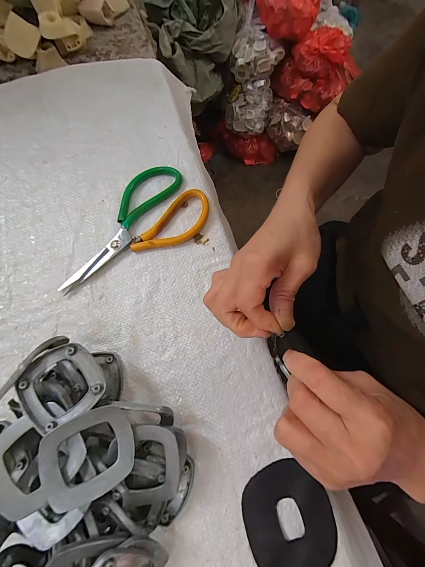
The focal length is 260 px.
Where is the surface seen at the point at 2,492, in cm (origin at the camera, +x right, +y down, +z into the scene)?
(-14.3, 14.0, 22.0)

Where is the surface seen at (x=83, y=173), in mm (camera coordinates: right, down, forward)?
(-170, -152, 357)

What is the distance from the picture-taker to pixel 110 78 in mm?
388

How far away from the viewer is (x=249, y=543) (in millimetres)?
257

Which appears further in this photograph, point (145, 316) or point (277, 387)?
point (145, 316)

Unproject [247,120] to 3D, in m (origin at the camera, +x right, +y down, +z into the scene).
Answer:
(0.146, -0.681, 1.003)

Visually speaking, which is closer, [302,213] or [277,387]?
[302,213]

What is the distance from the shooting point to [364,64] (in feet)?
4.328

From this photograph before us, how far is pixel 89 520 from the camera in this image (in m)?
0.239

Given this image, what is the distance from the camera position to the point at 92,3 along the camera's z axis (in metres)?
0.393

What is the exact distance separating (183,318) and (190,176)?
0.188 metres

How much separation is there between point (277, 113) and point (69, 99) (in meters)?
0.911

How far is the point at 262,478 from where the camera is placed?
263 millimetres

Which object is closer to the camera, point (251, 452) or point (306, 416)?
point (306, 416)

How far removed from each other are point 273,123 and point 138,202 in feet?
3.158

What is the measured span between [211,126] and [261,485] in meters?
1.231

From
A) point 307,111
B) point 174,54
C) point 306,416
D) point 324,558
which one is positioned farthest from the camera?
point 307,111

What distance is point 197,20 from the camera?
0.815m

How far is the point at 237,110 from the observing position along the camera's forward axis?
98.2 cm

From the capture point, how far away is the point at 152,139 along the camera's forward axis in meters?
0.365

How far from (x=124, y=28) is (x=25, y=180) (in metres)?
0.322

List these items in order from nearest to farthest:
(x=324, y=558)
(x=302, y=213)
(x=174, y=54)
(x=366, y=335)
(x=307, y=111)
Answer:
(x=302, y=213)
(x=324, y=558)
(x=366, y=335)
(x=174, y=54)
(x=307, y=111)

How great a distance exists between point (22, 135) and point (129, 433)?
0.413 metres
